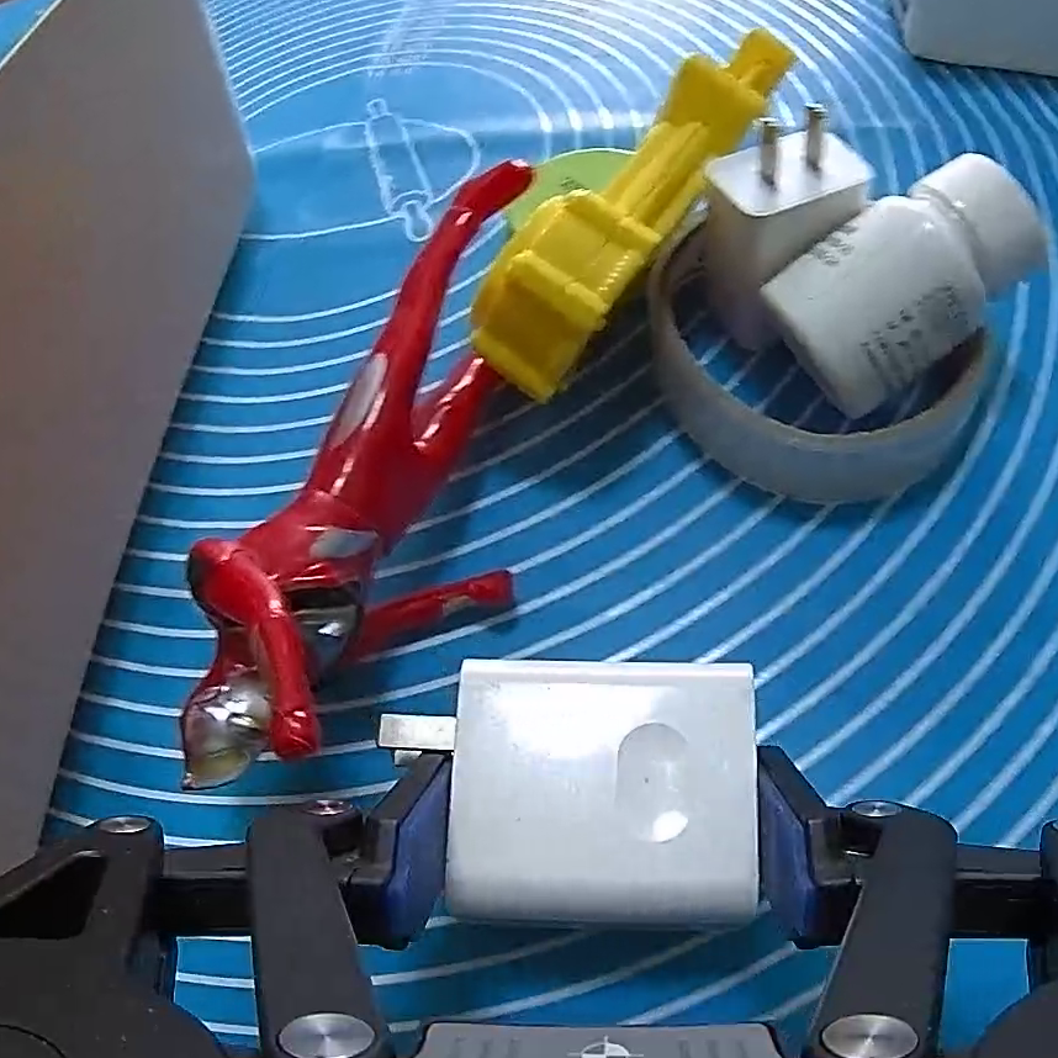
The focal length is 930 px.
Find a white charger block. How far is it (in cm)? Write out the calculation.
Location: (604, 792)
Opposite edges: (570, 923), (574, 662)
Apparent size = √((574 - 570)² + (923 - 662)²) = 261 px
True size ≈ 3.7 cm
Depth = focal length · true size / apparent size = 930 · 3.7 / 261 = 13.2 cm
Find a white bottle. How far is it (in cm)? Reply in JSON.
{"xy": [906, 274], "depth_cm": 17.9}
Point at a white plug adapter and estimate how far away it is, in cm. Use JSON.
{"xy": [777, 225], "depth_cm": 19.0}
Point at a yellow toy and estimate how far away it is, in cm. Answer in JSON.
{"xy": [611, 237], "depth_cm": 18.5}
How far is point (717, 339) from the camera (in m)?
0.23
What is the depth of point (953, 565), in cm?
19.2
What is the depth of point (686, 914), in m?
0.12
